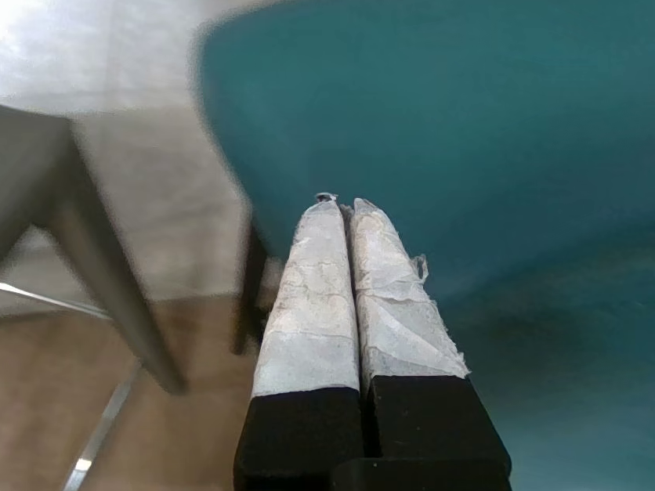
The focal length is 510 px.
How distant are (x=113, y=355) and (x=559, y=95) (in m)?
0.752

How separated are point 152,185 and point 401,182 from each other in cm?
85.9

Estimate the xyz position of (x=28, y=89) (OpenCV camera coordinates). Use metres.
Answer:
(-0.710, -0.370, 1.166)

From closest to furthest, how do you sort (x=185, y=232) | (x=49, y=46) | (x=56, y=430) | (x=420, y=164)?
1. (x=420, y=164)
2. (x=56, y=430)
3. (x=185, y=232)
4. (x=49, y=46)

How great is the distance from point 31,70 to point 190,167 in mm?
517

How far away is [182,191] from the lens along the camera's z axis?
104.4cm

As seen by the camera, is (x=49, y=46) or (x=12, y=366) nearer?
(x=12, y=366)

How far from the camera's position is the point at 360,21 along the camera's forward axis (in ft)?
1.225

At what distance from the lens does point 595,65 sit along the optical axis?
0.365 metres

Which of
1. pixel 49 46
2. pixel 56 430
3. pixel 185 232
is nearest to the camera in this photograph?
pixel 56 430

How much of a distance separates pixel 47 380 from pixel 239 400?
30.7cm

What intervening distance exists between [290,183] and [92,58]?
120.5 cm

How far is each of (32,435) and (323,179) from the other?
0.704 m

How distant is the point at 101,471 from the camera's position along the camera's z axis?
726 mm

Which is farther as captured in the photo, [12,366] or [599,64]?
[12,366]

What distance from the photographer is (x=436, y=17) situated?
1.253ft

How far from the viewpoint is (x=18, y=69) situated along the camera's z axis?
47.30 inches

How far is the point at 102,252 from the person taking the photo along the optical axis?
17.84 inches

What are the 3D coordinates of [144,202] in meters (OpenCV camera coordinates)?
(-0.371, -0.087, 1.015)

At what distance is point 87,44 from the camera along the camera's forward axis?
1.290 meters

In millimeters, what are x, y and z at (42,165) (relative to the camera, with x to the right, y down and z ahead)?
(-194, -54, 335)

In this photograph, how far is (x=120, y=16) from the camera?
1380mm

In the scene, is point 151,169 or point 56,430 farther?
point 151,169
